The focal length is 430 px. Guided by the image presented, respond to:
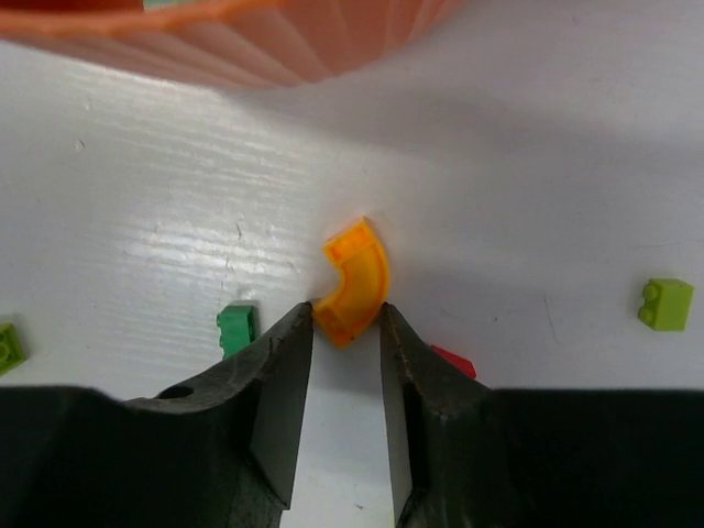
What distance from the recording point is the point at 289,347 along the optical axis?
10.7 centimetres

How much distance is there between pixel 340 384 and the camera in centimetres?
15.9

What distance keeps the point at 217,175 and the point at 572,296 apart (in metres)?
0.125

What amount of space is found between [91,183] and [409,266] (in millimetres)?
109

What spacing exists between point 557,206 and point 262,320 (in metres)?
0.106

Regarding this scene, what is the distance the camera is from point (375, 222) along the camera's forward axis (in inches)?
5.59

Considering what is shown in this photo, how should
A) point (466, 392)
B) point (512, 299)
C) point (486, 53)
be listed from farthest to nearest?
point (512, 299) > point (486, 53) > point (466, 392)

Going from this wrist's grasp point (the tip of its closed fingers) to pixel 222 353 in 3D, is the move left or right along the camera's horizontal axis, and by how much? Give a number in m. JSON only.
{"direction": "left", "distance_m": 0.045}

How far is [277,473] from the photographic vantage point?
0.090 meters

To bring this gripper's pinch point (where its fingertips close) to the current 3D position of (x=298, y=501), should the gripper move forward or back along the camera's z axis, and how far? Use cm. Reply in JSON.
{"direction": "forward", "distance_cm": 2.6}

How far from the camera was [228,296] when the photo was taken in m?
0.151

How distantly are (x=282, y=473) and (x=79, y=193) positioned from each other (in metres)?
0.114

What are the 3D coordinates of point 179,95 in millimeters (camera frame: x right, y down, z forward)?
(-56, -52, 133)

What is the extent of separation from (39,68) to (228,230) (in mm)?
75

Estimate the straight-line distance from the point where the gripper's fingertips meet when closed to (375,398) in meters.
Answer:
0.036

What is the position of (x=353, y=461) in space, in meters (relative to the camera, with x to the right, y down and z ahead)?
(-0.003, 0.078, 0.168)

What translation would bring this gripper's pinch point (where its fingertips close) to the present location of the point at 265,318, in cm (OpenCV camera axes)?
(-2.8, 0.2, 0.3)

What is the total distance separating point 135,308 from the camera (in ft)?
0.504

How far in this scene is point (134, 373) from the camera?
0.161m

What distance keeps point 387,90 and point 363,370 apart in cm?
9.5

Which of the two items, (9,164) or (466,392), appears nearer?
(466,392)

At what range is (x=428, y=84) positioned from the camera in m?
0.130

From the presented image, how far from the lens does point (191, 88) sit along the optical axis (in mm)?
133

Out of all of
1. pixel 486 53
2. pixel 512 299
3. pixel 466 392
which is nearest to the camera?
pixel 466 392

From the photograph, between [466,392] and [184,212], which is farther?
[184,212]

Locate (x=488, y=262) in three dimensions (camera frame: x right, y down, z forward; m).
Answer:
(0.043, 0.000, 0.144)
